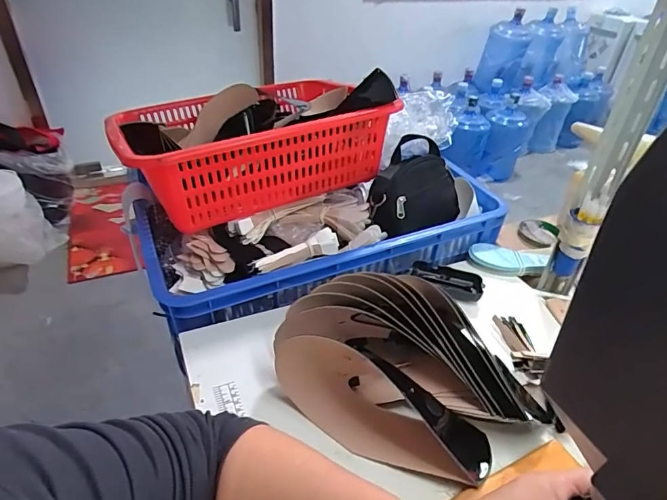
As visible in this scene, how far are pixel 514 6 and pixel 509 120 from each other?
0.67 metres

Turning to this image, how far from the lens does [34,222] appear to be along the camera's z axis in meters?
1.61

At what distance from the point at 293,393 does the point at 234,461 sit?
0.19 m

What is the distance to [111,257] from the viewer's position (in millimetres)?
1729

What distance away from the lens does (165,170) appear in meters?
0.56

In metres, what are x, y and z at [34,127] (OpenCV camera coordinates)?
(-1.247, -0.511, 1.838)

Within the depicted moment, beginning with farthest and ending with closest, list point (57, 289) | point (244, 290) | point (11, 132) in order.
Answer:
point (11, 132) > point (57, 289) > point (244, 290)

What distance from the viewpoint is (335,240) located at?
667 millimetres

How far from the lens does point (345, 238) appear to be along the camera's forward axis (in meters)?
0.70

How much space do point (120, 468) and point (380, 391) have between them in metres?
0.30

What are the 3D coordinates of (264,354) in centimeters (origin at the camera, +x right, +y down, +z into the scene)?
(-8.5, 13.0, 54.7)

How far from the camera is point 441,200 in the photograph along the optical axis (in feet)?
2.45

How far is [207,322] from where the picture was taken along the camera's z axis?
586 mm

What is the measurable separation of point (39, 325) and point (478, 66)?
2.56m

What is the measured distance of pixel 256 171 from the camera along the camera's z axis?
629mm

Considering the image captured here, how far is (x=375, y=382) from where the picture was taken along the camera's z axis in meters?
0.52

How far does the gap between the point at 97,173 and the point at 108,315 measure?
2.977ft

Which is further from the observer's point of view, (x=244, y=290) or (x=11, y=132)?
(x=11, y=132)

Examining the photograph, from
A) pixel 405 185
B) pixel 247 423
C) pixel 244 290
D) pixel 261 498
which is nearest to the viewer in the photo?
pixel 261 498

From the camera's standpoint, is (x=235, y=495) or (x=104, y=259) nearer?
(x=235, y=495)

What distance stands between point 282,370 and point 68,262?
5.040 ft

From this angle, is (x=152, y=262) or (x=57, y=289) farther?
(x=57, y=289)

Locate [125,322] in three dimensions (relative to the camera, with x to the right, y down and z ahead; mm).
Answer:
(-712, 249, 1503)
